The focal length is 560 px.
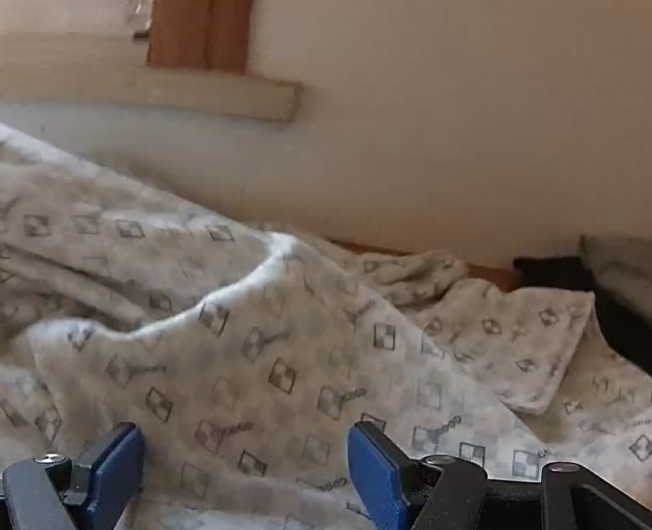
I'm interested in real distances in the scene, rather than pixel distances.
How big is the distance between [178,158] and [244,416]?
0.255 meters

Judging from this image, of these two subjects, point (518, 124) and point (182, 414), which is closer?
point (182, 414)

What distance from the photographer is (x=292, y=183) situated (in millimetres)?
377

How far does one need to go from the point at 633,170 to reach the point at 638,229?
0.056 metres

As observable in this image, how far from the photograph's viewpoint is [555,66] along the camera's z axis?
1.285ft

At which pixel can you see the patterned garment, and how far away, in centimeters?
[234,354], 14.1 centimeters

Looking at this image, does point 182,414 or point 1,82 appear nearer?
point 182,414

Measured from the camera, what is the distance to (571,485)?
0.081 m

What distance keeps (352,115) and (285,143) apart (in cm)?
5.0

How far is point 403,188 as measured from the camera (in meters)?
0.396

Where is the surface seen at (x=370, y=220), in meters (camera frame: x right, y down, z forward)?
(0.032, -0.032, 0.398)

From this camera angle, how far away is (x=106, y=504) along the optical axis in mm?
86

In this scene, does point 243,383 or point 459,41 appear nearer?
point 243,383

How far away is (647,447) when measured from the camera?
0.153 m

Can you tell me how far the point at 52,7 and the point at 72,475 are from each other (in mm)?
463

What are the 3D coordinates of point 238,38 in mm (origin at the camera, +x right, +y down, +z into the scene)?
(-56, -157, 360)

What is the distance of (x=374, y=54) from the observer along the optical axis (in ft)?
1.185

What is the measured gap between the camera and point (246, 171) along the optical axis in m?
0.367
